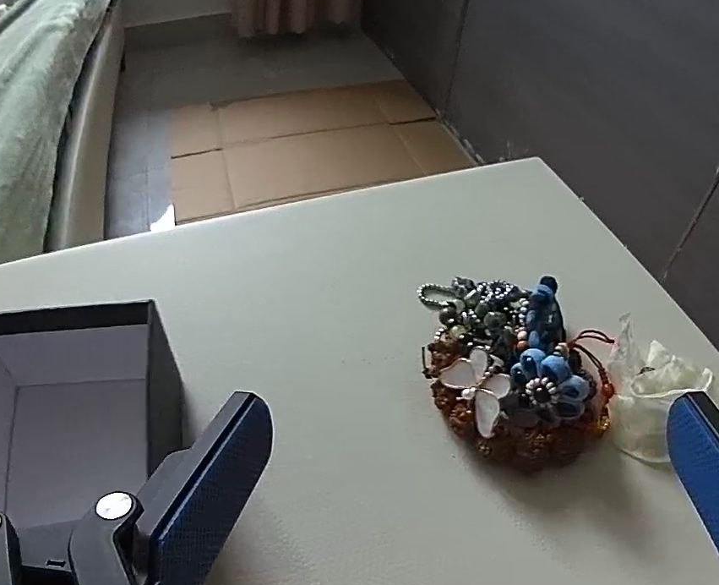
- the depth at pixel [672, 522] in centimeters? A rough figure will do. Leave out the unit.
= 20
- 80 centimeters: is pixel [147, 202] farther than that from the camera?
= yes
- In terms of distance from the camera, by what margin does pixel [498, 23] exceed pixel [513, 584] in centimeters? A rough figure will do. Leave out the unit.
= 74
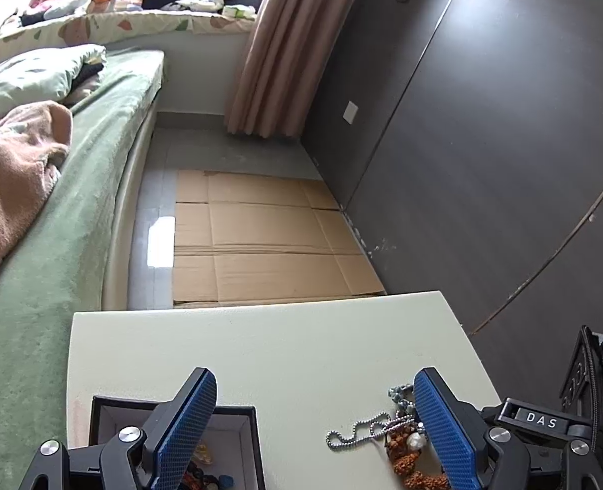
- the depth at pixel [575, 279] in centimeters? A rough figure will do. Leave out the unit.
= 44
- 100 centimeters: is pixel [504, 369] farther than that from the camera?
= no
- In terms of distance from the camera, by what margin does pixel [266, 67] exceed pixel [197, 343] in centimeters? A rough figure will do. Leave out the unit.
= 102
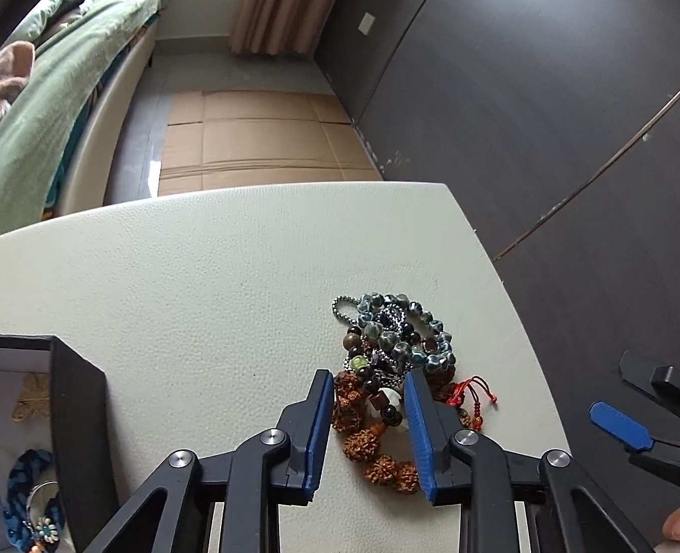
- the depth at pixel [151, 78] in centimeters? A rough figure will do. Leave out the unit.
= 92
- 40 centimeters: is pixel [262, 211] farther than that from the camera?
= no
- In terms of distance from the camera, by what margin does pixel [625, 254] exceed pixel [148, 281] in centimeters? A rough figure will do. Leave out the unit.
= 19
